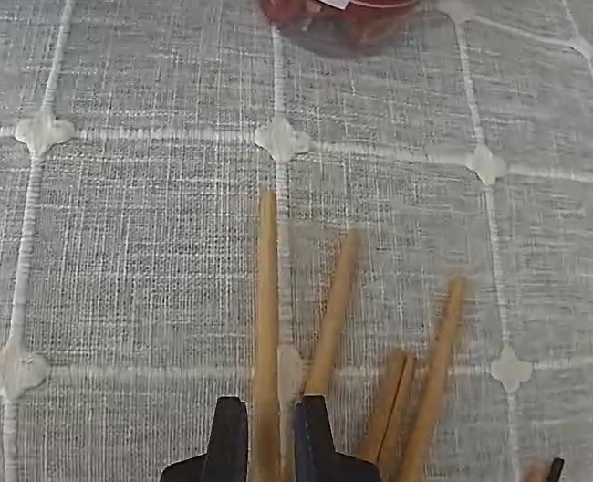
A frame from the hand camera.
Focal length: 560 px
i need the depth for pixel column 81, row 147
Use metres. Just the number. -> 0.155
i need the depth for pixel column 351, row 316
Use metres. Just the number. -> 0.159
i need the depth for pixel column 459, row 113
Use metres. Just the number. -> 0.196
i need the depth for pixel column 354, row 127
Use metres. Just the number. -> 0.182
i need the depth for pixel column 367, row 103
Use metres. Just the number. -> 0.186
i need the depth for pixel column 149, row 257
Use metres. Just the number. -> 0.150
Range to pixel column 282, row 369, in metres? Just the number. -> 0.148
